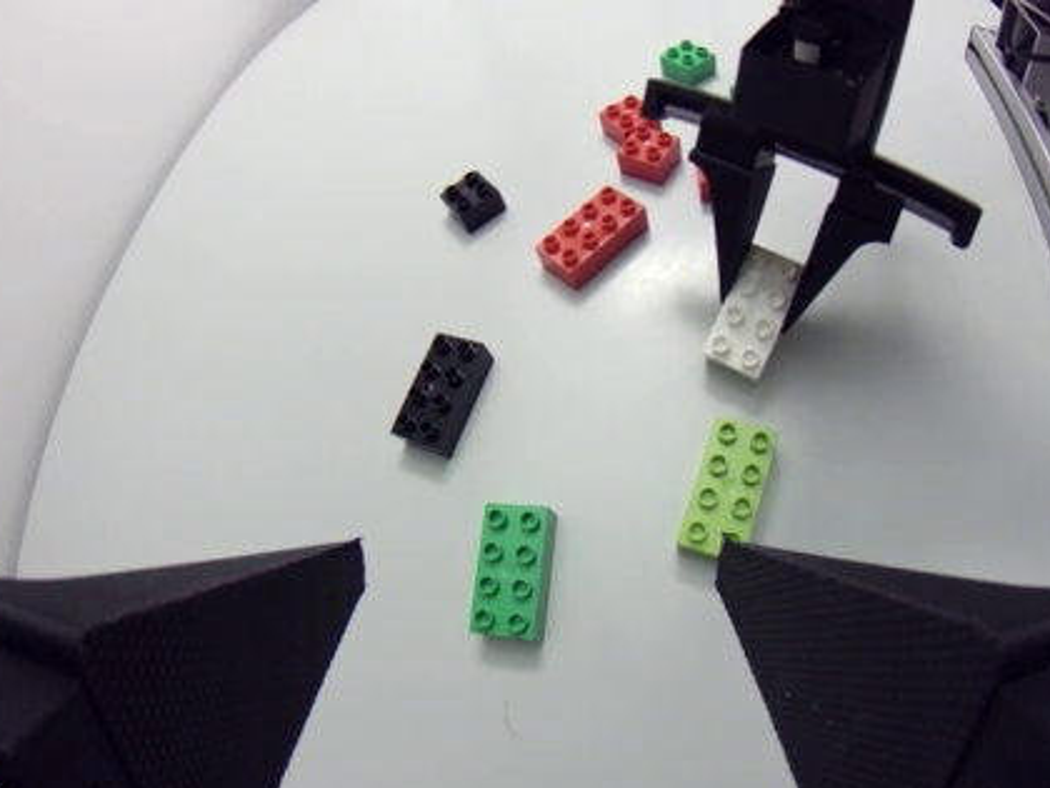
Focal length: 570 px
Question: More than 0.5 in wide: is that true of the dark green brick at (x=513, y=566)?
Answer: yes

Question: What's the end-to-end length of the dark green brick at (x=513, y=566)?
Answer: 2.5 in

Question: From the camera, how far is the small green brick at (x=691, y=63)?
Answer: 14.0 in

Question: I'd like to know the distance between the small green brick at (x=691, y=63) and the small black brick at (x=473, y=198).
Answer: 7.8 in

Question: Please estimate how far the dark green brick at (x=513, y=566) lies from the red brick at (x=591, y=231).
Answer: 7.4 in

Question: Can you tell how far the red brick at (x=591, y=231) is from the camera?
Answer: 12.3 in

